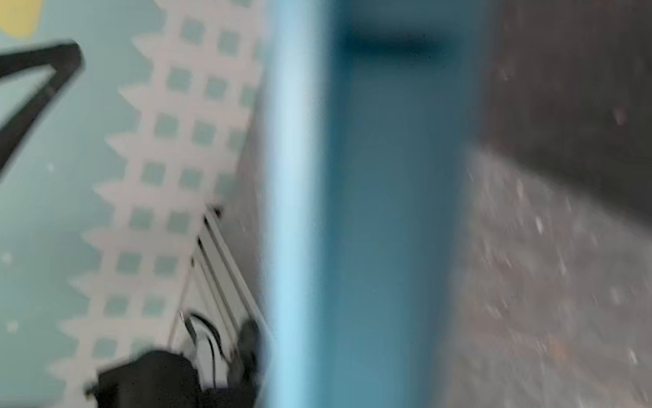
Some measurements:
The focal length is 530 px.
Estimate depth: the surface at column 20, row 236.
~67.0 cm

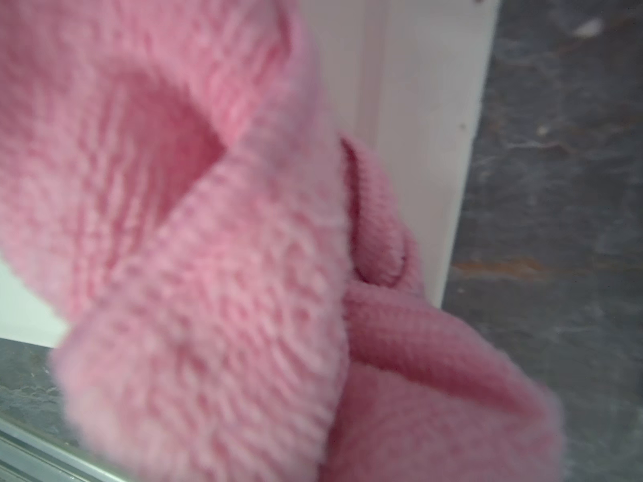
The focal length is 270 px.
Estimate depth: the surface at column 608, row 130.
~7.5 cm

